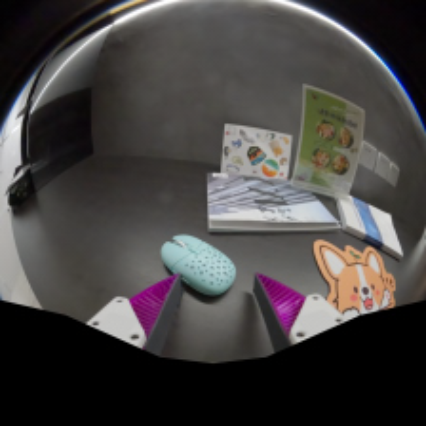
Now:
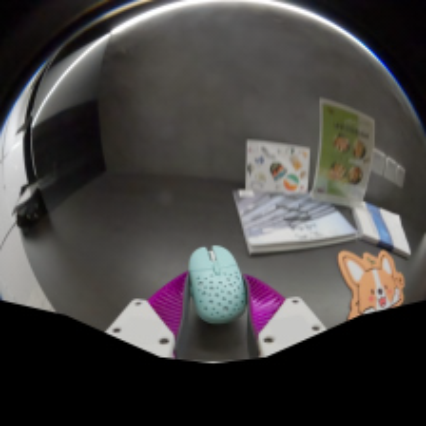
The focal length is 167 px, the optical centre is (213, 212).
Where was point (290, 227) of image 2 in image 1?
[259, 208]
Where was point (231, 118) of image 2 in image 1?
[212, 103]
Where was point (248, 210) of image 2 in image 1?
[217, 189]
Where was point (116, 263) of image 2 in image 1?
[81, 232]
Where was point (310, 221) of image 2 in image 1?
[285, 206]
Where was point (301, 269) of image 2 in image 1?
[266, 252]
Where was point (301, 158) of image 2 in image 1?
[282, 144]
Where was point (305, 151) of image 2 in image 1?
[286, 137]
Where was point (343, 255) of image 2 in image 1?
[320, 244]
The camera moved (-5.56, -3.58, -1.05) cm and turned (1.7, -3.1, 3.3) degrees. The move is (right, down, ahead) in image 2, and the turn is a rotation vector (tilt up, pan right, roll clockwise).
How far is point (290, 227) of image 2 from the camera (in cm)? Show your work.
In image 1: (259, 208)
Lens distortion: too large to triangulate
Estimated depth: about 33.6 cm
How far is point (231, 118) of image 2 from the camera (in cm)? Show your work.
In image 1: (212, 103)
Lens distortion: too large to triangulate
Estimated depth: about 46.8 cm
